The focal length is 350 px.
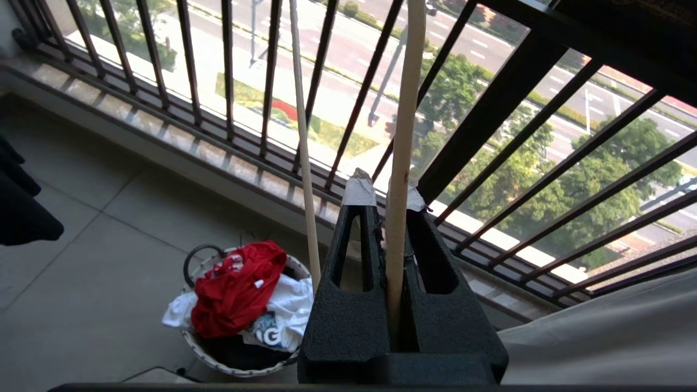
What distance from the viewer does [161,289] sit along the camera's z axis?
48.37 inches

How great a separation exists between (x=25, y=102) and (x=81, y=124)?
0.267 meters

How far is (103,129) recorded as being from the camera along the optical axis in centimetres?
133.1

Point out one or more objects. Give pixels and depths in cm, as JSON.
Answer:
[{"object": "red garment", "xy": [237, 289], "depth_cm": 88.6}, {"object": "white printed T-shirt", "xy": [283, 316], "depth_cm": 95.1}, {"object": "laundry basket", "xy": [218, 365], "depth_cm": 87.3}]

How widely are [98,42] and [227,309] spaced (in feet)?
3.252

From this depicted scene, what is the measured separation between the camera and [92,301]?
3.809 feet

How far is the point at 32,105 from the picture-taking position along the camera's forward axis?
139.9cm

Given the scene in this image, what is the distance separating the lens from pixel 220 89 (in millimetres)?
1109

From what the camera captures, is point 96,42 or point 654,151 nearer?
point 654,151

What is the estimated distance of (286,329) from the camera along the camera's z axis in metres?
0.925

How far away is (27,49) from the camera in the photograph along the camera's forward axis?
1.235 meters

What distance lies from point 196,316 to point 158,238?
54.2 centimetres

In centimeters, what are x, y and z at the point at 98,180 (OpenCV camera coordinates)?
(-98.1, -5.6, 136.1)

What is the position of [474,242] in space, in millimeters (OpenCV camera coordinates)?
(417, 160, 1223)

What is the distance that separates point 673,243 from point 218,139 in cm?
134.9

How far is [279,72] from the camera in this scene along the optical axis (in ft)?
3.122

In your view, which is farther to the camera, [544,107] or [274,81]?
[274,81]

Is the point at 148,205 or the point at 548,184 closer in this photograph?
the point at 548,184
